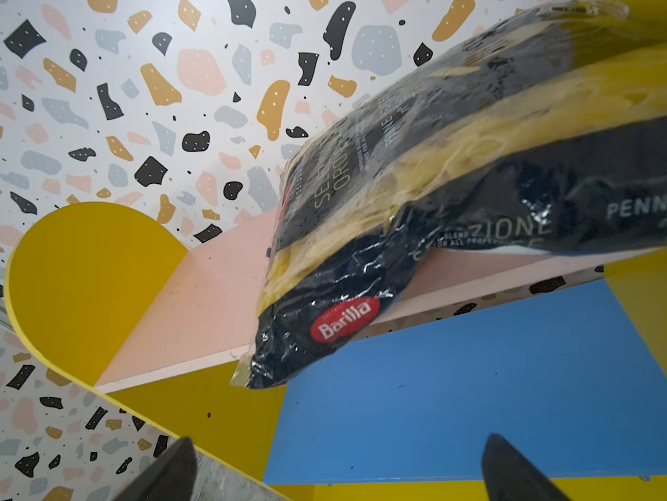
How far across, left or right, is the navy Barilla penne bag seen at (480, 179) from the jaws? Tell me briefly. Estimate: 0.050 meters right.
Is the gripper going to be short of the navy Barilla penne bag seen at (480, 179) even after moving 0.096 meters in the direction it points? True or false? false
In the robot's wrist image, does the tool tip move up or down to aim at the navy Barilla penne bag seen at (480, 179)? Answer in a sentence. Go up.
